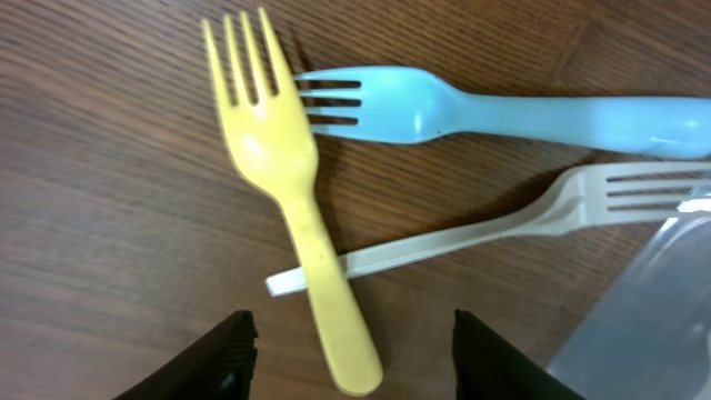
> how far from the white fork seen at (589,200) are the gripper tips right now
Measure in inches. Reply in plain English.
About 4.3 inches straight-line.
> which closer to fingertip, the pale blue handle seen at (658,127) or the blue fork seen at (413,110)
Reply in plain English.
The blue fork, it's closer.
> Is the yellow fork seen at (264,123) less than 3 inches from where the fingers end?
Yes.
> Is the gripper going to be short of the yellow utensil handle seen at (347,342) even after moving 0.7 inches in the direction it points?
Yes.
> Measure the sideways offset of the yellow utensil handle seen at (347,342) from the jaws. Measure in inches. Reply in plain English.
0.1 inches left or so.
